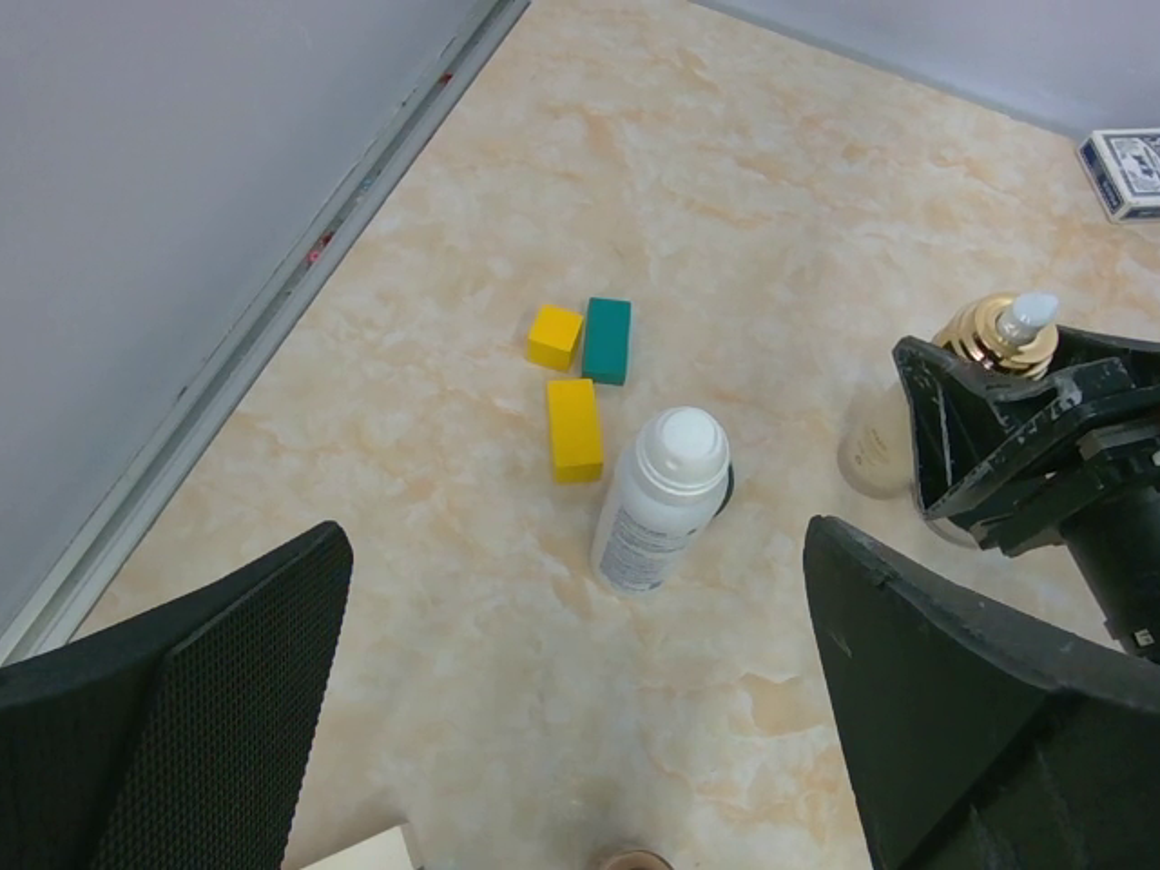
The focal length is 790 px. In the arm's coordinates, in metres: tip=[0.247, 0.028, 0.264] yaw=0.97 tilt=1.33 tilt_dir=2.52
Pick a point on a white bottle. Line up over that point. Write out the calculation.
White bottle: pixel (673, 463)
Going straight down, the gripper lands at: (537, 709)
Error right in the image ≈ 0.040 m
Error up in the image ≈ 0.062 m
Image right, in the arm's axes = (cos(yaw), sin(yaw)) = (cos(0.97), sin(0.97)) = (0.565, 0.825)
Image up, in the arm's axes = (-sin(yaw), cos(yaw)) = (-0.825, 0.565)
Move = error right × image right + error up × image up = 0.040 × (0.565, 0.825) + 0.062 × (-0.825, 0.565) = (-0.029, 0.068) m
Goal = tip + move = (0.247, 0.028) + (-0.029, 0.068) = (0.218, 0.096) m
Length of the move = √((-0.029)² + 0.068²) = 0.074 m
Lined up already (within 0.02 m)? 0.074 ≥ 0.02, so no
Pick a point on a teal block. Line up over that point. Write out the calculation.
Teal block: pixel (609, 312)
Going straight down, the gripper lands at: (537, 709)
Error right in the image ≈ 0.037 m
Error up in the image ≈ 0.217 m
Image right, in the arm's axes = (cos(yaw), sin(yaw)) = (cos(0.97), sin(0.97)) = (0.565, 0.825)
Image up, in the arm's axes = (-sin(yaw), cos(yaw)) = (-0.825, 0.565)
Move = error right × image right + error up × image up = 0.037 × (0.565, 0.825) + 0.217 × (-0.825, 0.565) = (-0.158, 0.153) m
Goal = tip + move = (0.247, 0.028) + (-0.158, 0.153) = (0.089, 0.181) m
Length of the move = √((-0.158)² + 0.153²) = 0.220 m
Lined up already (within 0.02 m)? 0.220 ≥ 0.02, so no
